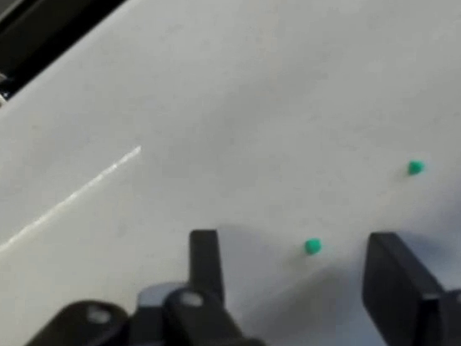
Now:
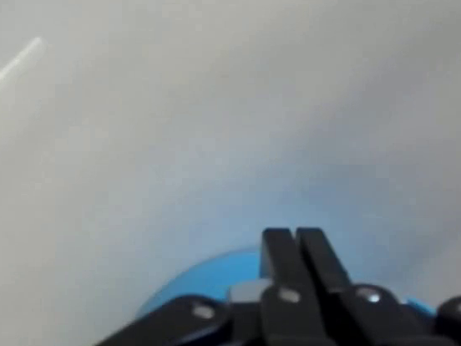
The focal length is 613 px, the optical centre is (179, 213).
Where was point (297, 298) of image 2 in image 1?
on the gripper
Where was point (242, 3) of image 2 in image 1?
out of view
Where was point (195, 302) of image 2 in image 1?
on the gripper
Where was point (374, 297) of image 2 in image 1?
on the gripper
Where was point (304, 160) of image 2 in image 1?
out of view
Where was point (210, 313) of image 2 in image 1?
on the gripper
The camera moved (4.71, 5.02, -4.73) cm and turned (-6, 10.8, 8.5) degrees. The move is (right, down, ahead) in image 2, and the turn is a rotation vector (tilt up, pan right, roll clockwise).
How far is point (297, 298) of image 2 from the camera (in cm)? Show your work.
In image 1: it moves with the camera, so can't triangulate
Estimated depth ~ 12.8 cm
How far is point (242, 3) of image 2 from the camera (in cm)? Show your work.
In image 1: out of view, so can't triangulate
Estimated depth ~ 22.9 cm
